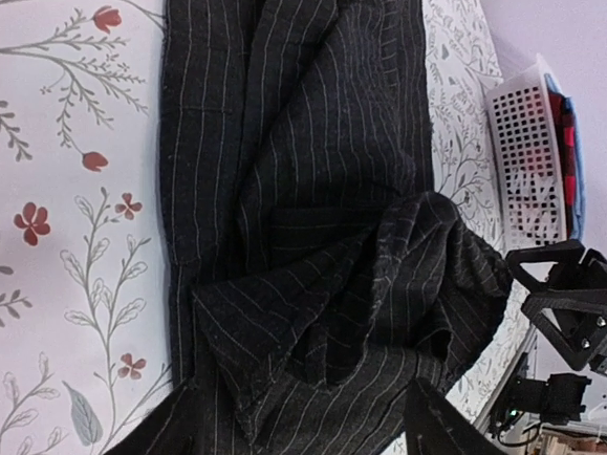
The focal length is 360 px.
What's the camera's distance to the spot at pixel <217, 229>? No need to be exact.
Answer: roughly 0.17 m
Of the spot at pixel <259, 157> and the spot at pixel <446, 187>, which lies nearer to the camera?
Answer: the spot at pixel <259, 157>
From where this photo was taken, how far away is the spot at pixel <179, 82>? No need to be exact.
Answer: roughly 0.16 m
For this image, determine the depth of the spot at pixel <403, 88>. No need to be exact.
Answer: roughly 0.28 m
